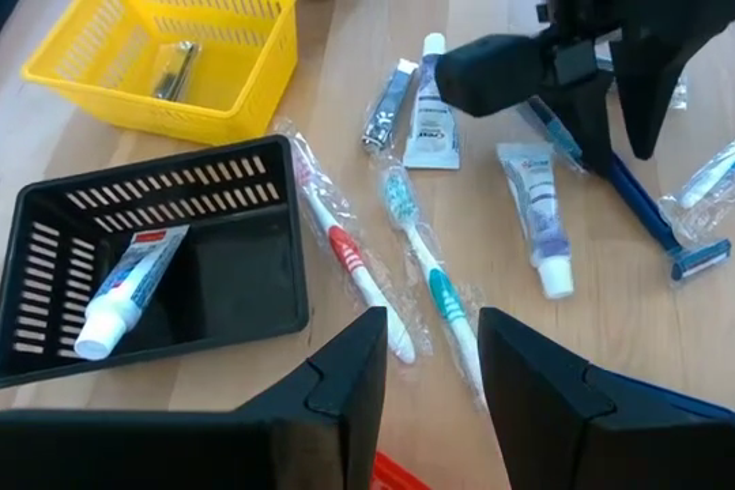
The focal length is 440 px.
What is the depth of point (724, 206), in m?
0.27
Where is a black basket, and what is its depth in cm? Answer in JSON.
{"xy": [230, 297], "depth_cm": 26.7}
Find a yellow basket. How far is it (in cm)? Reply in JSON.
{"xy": [91, 61], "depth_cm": 30.7}
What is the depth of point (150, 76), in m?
0.34
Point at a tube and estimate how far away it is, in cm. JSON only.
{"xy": [121, 298], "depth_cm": 22.0}
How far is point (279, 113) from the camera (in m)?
0.32
